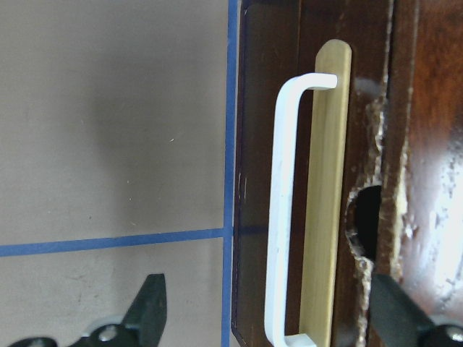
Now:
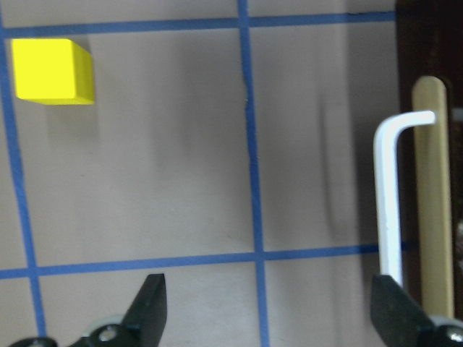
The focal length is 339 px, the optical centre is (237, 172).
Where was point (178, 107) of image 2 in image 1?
out of view
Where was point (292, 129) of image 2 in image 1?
[16, 106]
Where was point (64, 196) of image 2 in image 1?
out of view
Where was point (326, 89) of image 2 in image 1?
[62, 63]
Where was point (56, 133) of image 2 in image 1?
out of view
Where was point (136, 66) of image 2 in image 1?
out of view
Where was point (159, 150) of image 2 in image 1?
out of view
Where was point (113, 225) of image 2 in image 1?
out of view
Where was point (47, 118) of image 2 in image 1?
out of view
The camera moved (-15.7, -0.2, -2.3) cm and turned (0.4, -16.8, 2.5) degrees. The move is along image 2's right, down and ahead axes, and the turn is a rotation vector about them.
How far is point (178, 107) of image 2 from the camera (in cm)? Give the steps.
In image 1: out of view, so can't triangulate
Depth ≈ 34.2 cm
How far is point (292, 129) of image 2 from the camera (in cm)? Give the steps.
In image 1: (16, 106)
Lens distortion: small
Corrected for the turn = (16, 106) rotated by (-0.4, 16.8, -2.5) degrees = (136, 123)
Disparity in x = 136 - 292 = -156 px
Pixels from centre = 136 - 237 = -101 px
Depth = (focal length × move right - pixels from centre × move ahead) / disparity = (339 × (-15.7) - (-101) × (-2.3)) / (-156) = (-5322.3 - 232.3) / (-156) = -5554.6 / (-156) = 35.6 cm
